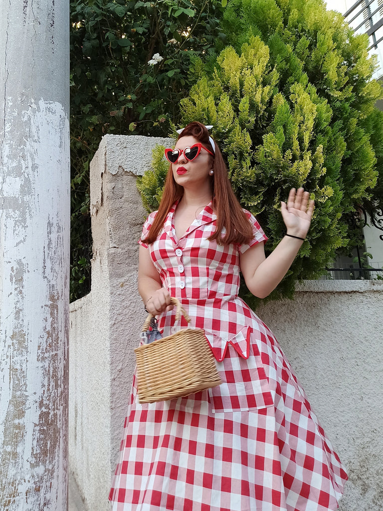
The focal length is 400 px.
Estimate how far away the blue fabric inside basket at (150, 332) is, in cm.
167.0
